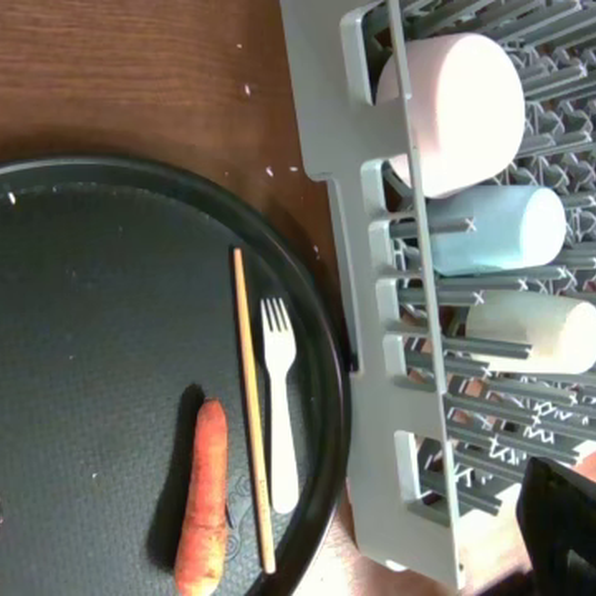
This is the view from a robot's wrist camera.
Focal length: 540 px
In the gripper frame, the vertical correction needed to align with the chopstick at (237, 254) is 0.07 m down.
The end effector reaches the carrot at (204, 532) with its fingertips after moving 0.04 m to the left, 0.22 m down and 0.18 m forward.
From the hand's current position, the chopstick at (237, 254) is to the left.
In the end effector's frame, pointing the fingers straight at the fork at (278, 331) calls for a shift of 0.01 m to the right and 0.12 m down.
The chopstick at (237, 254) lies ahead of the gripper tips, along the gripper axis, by 0.28 m.
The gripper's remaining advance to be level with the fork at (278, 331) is 0.27 m.
